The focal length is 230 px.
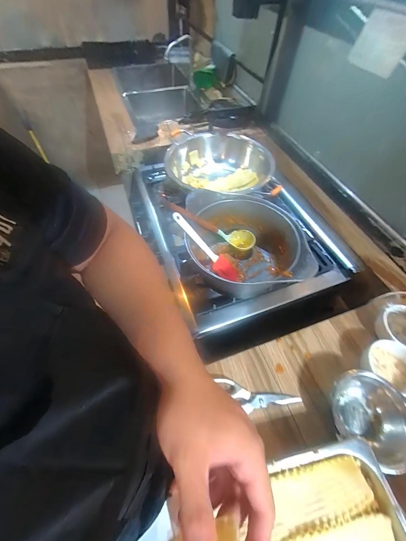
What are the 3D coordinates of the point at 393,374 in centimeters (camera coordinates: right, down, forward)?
(41.7, 22.7, 49.6)

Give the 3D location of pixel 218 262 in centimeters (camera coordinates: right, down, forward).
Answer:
(4.4, -2.2, 62.4)

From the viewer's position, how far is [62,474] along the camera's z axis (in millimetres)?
184

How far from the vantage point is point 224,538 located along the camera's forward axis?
0.592ft

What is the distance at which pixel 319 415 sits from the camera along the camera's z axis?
0.455 metres

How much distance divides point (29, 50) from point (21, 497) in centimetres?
253.4

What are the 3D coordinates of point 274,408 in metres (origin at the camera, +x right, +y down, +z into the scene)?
(0.143, 0.279, 0.456)

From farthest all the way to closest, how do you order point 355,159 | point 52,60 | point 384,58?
point 52,60 → point 355,159 → point 384,58

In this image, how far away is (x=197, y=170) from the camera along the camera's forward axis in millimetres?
933

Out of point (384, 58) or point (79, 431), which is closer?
point (79, 431)

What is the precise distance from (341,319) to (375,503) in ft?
1.098

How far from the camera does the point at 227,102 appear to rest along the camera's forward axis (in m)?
1.123

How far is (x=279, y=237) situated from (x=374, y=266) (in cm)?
31.4

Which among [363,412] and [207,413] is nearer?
[207,413]

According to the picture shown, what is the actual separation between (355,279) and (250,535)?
0.682 metres

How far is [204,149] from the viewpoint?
90.8cm

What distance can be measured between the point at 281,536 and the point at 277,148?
1.149m

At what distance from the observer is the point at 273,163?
851 millimetres

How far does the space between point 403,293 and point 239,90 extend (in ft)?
4.052

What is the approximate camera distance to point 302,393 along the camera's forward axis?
1.560ft

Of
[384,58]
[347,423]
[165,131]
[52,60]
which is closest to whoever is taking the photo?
[347,423]

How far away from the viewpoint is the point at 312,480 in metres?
0.370

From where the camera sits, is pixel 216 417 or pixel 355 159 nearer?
pixel 216 417
